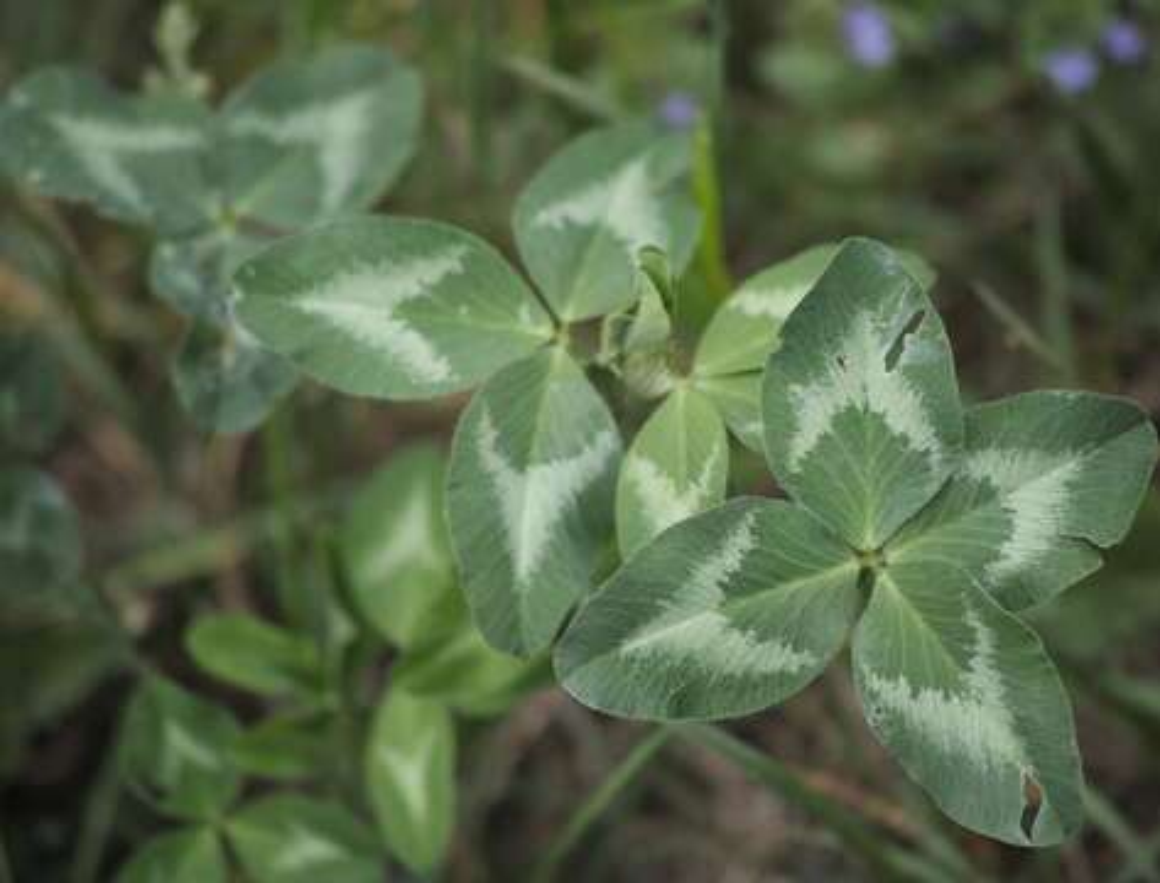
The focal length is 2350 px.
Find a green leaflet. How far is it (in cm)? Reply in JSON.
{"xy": [391, 307], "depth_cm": 21.0}
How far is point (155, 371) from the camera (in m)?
0.326
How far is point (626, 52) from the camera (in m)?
0.348
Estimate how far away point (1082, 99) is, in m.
0.345
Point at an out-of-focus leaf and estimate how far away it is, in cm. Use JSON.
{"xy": [400, 545], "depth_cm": 26.0}
